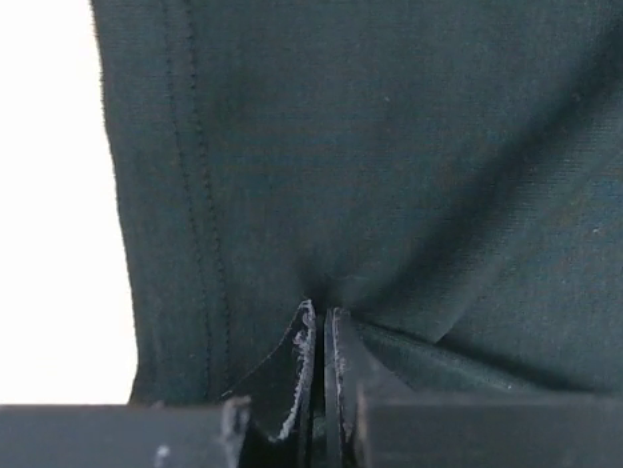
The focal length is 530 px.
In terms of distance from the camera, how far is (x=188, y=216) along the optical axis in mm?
143

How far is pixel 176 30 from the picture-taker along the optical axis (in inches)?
5.09

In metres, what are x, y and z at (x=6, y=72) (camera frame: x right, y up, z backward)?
(-0.078, 0.041, -0.138)

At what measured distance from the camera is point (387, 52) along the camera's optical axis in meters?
0.129

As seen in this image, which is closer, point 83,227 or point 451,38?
point 451,38

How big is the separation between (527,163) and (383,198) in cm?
3.8

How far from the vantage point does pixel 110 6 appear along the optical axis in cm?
12.9

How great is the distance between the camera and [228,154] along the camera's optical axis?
13.9 cm

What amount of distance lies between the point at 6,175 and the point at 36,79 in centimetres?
2.8

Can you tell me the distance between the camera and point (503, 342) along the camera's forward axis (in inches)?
5.89

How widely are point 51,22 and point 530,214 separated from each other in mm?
131

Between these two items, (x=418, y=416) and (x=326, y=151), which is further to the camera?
(x=326, y=151)

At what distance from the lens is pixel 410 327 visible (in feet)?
0.488

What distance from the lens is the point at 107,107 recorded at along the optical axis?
0.136m

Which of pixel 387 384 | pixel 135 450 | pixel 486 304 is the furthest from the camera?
pixel 486 304

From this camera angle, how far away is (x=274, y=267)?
0.147 metres

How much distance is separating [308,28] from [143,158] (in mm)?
54

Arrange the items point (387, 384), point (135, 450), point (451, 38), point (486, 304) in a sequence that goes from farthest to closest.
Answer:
point (486, 304)
point (451, 38)
point (387, 384)
point (135, 450)

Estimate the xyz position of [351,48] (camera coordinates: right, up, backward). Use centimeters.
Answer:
(1.0, 4.5, -12.9)

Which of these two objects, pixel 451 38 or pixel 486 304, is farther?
pixel 486 304

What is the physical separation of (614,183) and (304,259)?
86 millimetres

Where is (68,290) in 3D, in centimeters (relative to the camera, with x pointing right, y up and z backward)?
(-7.2, -1.7, -15.7)

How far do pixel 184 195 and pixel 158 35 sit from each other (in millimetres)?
40
